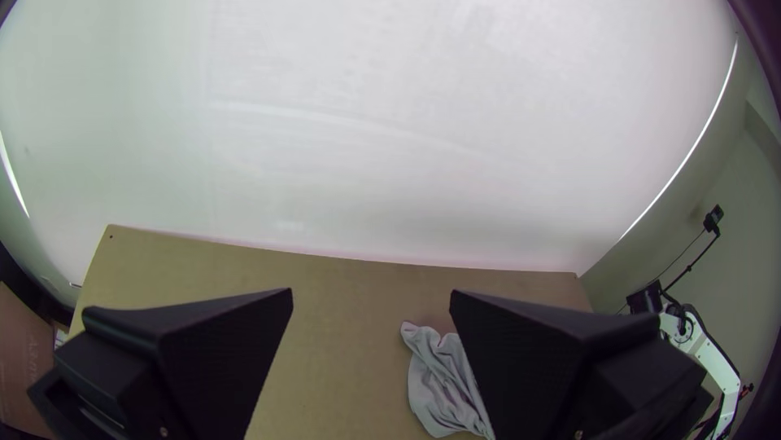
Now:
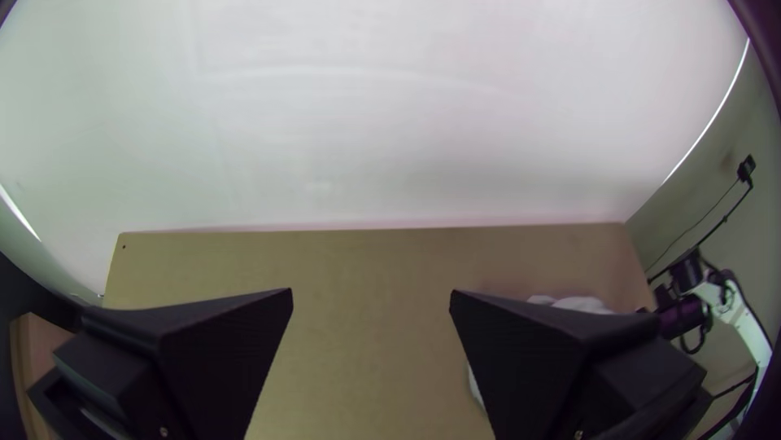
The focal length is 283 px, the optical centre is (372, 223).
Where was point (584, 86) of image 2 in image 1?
[536, 145]
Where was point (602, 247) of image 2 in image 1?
[555, 295]
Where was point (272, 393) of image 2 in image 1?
hidden
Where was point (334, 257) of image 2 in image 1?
[299, 279]
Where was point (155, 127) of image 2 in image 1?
[165, 137]
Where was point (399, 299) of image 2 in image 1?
[351, 321]
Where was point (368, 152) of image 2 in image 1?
[337, 190]
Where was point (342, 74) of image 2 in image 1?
[323, 122]
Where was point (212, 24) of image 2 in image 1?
[229, 62]
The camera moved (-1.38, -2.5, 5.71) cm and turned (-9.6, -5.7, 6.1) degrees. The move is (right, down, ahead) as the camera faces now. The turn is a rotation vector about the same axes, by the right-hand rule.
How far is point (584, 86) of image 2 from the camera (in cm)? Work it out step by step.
In image 1: (536, 145)
Lens distortion: too large to triangulate
Estimated depth ~ 27.4 cm
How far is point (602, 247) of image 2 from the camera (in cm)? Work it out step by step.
In image 1: (555, 295)
Lens distortion: too large to triangulate
Estimated depth ~ 51.6 cm
